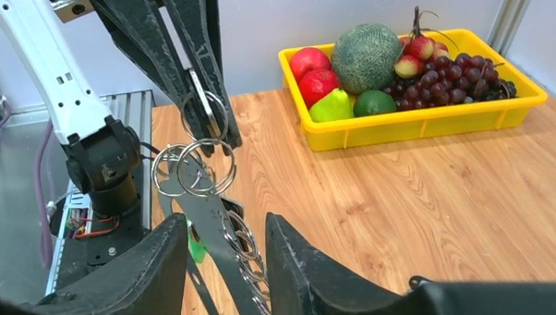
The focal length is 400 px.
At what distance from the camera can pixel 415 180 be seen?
23.79 inches

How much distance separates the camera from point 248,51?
787 mm

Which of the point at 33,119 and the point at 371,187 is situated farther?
the point at 33,119

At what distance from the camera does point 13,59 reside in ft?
2.19

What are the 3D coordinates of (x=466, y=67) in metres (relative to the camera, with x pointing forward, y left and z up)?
(0.653, -0.287, 0.137)

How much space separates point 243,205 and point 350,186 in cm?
16.0

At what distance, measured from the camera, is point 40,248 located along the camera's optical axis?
496 mm

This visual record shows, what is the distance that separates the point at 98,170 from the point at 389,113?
0.43m

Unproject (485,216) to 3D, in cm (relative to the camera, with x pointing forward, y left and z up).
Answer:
(55.6, -27.2, -7.9)

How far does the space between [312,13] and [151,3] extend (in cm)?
68.5

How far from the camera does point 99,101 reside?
44.2 centimetres

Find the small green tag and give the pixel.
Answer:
[196, 248]

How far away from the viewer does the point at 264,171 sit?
61.8 centimetres

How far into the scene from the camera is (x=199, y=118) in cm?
14.2

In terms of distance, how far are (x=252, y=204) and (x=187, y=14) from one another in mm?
451

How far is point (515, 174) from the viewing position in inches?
24.27

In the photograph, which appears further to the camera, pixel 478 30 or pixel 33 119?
pixel 478 30

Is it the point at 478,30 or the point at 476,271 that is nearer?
the point at 476,271
